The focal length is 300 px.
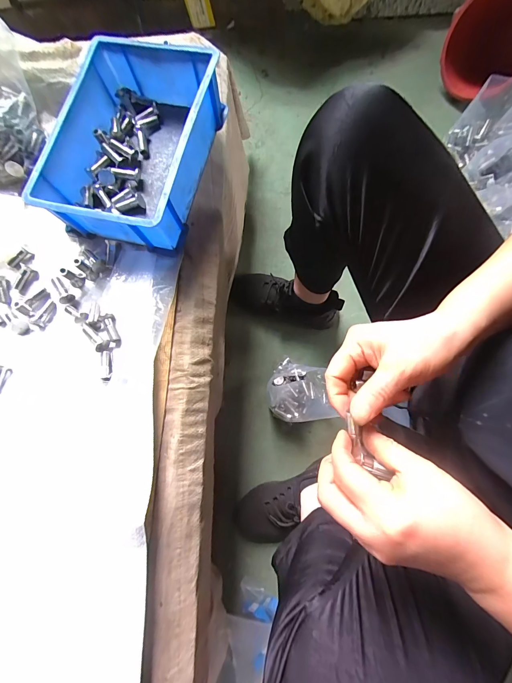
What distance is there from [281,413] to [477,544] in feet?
1.394

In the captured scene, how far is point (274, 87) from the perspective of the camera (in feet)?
2.591

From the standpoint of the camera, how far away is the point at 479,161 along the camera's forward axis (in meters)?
0.624

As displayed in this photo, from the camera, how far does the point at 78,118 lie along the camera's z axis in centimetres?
37.5

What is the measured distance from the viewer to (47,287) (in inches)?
15.40

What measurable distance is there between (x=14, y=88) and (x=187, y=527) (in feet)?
2.048

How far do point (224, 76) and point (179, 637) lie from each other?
749 millimetres

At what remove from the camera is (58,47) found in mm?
409

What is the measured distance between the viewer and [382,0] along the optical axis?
76.3 centimetres

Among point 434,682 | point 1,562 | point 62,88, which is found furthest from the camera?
point 62,88

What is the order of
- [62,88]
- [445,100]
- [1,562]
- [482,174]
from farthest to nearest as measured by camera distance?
[445,100] → [482,174] → [62,88] → [1,562]

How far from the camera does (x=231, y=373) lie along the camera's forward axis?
67.7cm

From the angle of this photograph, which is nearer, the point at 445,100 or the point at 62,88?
the point at 62,88

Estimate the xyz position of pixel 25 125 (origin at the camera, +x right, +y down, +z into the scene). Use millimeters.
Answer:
(-293, -275, 384)

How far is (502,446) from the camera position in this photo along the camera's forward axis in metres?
0.225

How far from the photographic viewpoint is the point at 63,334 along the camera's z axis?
379 mm

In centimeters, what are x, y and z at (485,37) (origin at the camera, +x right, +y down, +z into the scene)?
(61.4, -81.2, 80.7)

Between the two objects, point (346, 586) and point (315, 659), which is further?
point (346, 586)

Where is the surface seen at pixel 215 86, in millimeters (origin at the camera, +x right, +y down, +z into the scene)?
(-50, -315, 372)

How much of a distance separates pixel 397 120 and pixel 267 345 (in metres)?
0.470

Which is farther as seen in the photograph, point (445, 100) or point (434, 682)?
point (445, 100)

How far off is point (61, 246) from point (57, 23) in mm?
801

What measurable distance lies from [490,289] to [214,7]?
98.4cm
